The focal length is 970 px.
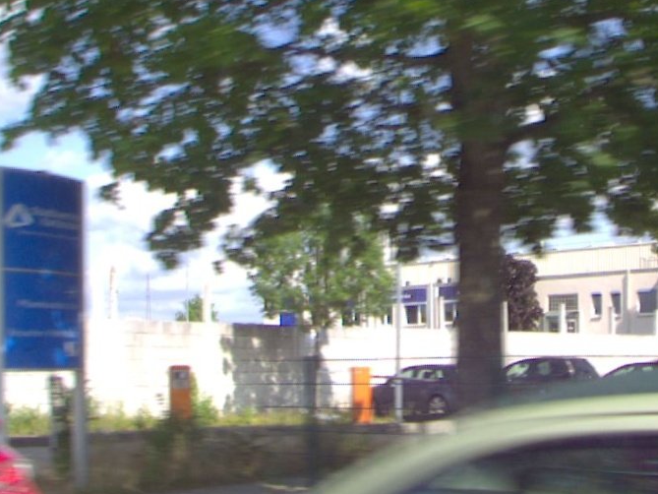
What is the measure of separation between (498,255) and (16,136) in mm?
4162

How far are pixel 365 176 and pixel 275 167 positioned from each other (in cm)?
117

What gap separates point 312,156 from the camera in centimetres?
1078

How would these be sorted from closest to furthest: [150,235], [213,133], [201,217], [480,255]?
1. [213,133]
2. [480,255]
3. [201,217]
4. [150,235]

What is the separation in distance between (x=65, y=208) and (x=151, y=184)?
1.92m

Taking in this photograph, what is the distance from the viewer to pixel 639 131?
7157 millimetres

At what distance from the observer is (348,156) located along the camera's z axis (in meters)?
11.9

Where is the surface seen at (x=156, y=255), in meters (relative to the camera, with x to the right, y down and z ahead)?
(-1.71, 0.10, 9.92)

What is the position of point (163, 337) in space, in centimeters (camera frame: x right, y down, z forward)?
(-400, 212, 2384)

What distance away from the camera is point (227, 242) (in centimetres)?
1020

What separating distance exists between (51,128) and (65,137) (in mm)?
216

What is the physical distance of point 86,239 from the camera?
424 inches

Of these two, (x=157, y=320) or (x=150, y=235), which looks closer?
(x=150, y=235)

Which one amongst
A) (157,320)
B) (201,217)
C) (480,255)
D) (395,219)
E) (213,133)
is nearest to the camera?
(213,133)

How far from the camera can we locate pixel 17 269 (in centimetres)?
1008

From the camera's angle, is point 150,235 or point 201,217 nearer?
point 201,217

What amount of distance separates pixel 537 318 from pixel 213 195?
42566 millimetres

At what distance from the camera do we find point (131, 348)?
23.2 meters

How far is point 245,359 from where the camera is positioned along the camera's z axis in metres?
25.4

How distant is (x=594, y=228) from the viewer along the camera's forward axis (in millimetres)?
10720

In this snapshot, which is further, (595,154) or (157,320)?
(157,320)

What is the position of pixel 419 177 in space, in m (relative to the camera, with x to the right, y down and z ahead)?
(1.02, -0.73, 10.84)

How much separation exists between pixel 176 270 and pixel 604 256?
2299 inches
